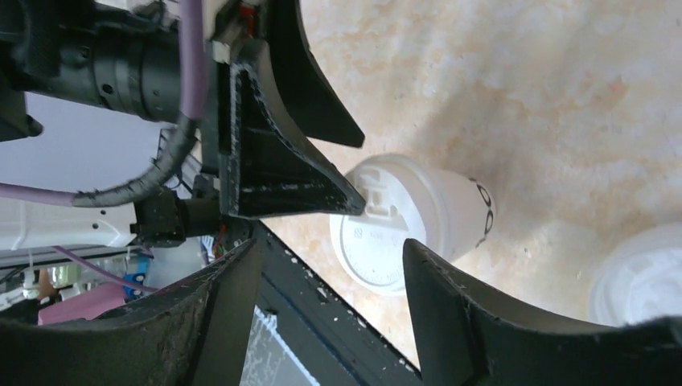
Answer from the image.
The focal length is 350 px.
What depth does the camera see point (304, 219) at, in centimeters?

44.2 cm.

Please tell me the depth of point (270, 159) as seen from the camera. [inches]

7.5 in.

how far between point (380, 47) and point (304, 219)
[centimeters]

22.0 cm.

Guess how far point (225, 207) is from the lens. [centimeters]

19.9 cm.

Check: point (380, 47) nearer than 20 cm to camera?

No.

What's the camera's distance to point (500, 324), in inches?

2.5 in.

